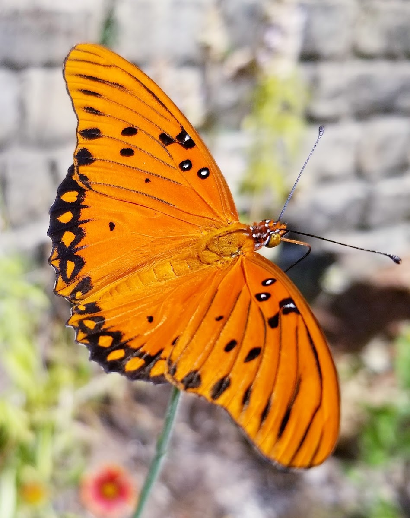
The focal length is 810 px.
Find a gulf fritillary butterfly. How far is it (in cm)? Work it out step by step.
Location: (182, 267)
Opposite edges: (64, 71), (309, 466)
Span in pixels = sqrt((309 - 64)^2 + (466 - 71)^2) = 465 px
Real span ≈ 7.0 cm
Distance = focal length * real span / span in pixels = 810 * 7.0 / 465 = 12.2 cm
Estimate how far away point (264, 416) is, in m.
0.112
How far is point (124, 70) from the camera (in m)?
0.117
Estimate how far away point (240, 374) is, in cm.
11.4
